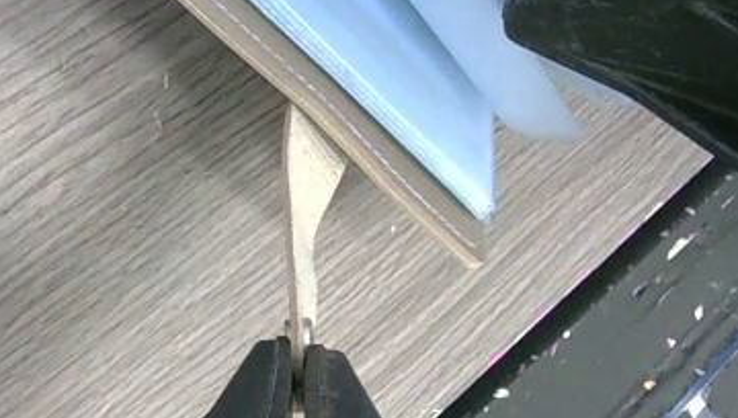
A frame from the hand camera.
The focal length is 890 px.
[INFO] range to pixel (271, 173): 8.7 inches
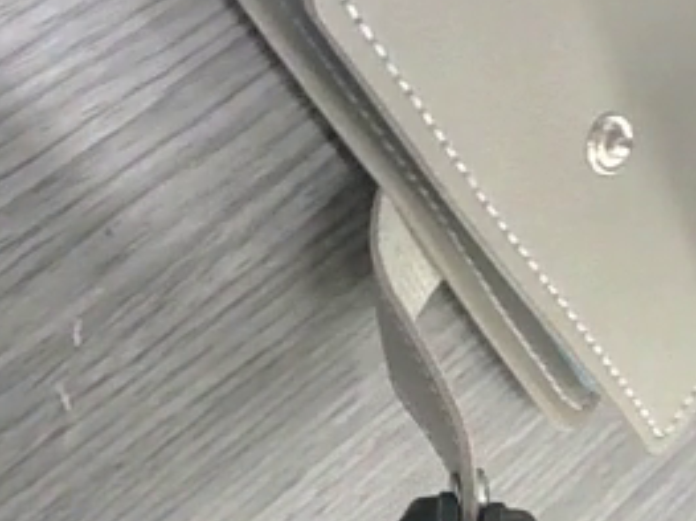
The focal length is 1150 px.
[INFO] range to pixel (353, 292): 7.1 inches
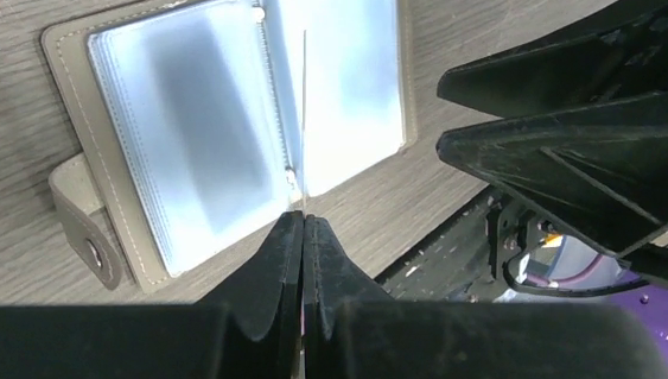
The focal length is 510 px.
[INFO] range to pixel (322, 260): 4.2 inches
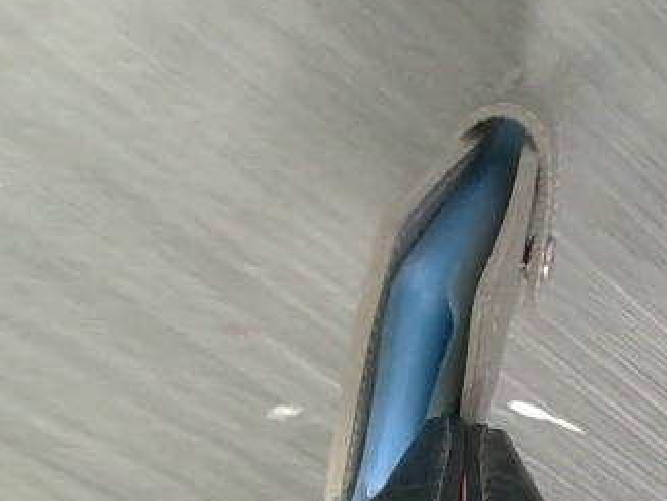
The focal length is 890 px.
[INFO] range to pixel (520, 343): 11.3 inches
